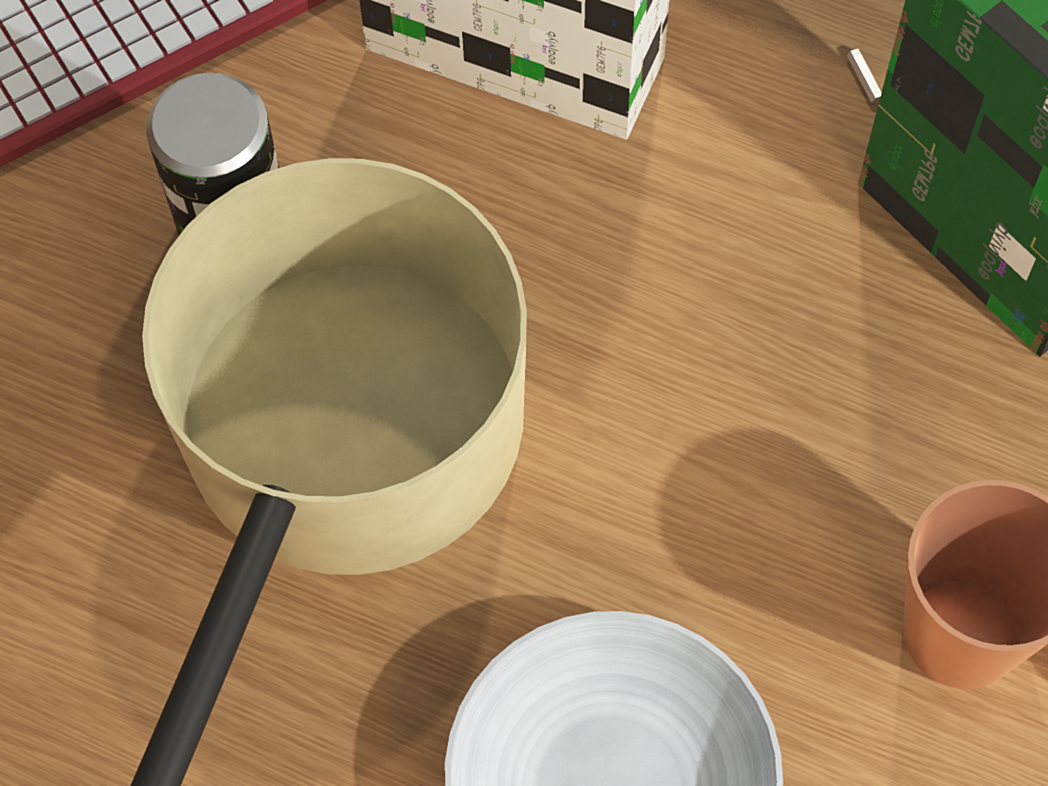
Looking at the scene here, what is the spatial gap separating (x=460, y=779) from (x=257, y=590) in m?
0.15

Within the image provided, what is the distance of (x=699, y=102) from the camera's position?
129.6 centimetres

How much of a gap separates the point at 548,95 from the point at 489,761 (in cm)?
40.7

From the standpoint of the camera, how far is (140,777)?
0.98 meters

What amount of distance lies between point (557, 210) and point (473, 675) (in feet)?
0.95

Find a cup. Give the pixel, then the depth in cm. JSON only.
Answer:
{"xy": [977, 582], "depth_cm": 115.9}

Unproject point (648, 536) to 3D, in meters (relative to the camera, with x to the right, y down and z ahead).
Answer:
(0.069, 0.080, 1.178)

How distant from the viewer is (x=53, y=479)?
1.20 meters

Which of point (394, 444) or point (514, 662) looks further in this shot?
point (394, 444)

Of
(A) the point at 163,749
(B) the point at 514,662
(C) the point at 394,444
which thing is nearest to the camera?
(A) the point at 163,749

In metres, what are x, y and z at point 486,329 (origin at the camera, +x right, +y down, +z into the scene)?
(-0.021, -0.037, 1.228)

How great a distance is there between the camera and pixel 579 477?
46.99 inches

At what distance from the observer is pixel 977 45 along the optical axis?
1071 mm

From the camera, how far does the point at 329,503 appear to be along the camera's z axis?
106.7cm

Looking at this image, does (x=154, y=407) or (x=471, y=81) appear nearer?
(x=154, y=407)

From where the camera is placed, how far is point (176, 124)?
115.0cm

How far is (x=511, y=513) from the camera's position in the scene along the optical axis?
1.19 m

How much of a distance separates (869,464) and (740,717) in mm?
175
